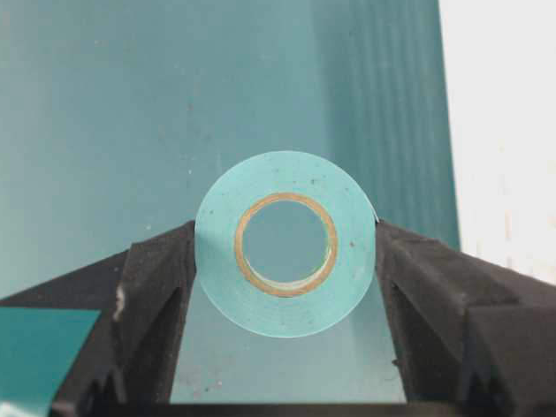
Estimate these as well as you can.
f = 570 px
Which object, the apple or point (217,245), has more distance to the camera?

This image doesn't seem to have an apple in it.

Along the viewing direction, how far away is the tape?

25.4 cm

